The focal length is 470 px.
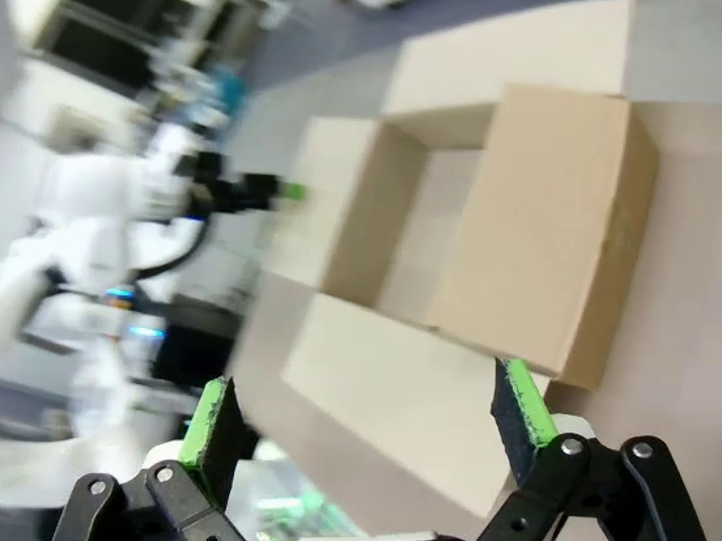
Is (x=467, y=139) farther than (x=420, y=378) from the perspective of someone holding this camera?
Yes

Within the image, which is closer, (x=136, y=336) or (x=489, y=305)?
(x=489, y=305)

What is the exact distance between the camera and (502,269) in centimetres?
39.5

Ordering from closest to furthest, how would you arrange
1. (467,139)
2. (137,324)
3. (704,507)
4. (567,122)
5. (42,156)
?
(704,507) < (567,122) < (467,139) < (137,324) < (42,156)

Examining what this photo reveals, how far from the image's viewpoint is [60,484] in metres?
0.575

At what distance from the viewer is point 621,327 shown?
1.326 feet

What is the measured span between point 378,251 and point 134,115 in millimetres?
4429

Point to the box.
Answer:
[450, 235]

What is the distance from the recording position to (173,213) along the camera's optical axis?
584mm

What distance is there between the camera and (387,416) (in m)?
0.436

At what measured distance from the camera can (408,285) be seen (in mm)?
634

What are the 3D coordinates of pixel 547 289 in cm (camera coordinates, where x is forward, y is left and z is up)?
(35.8, -14.8, -1.5)

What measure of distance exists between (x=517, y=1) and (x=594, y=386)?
1861mm

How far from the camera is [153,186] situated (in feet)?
1.840

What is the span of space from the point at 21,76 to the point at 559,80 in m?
4.882

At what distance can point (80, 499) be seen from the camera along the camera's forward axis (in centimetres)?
8.1

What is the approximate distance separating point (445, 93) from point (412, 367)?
0.337 m

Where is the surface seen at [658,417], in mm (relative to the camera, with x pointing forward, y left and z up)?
(347, -261, -129)
